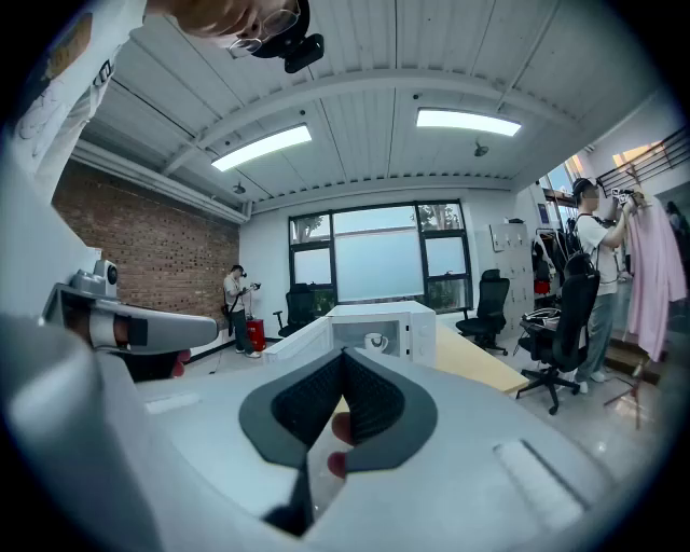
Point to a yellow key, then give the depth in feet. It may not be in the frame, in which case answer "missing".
missing

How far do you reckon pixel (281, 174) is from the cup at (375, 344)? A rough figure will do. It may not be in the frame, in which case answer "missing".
Approximately 9 feet

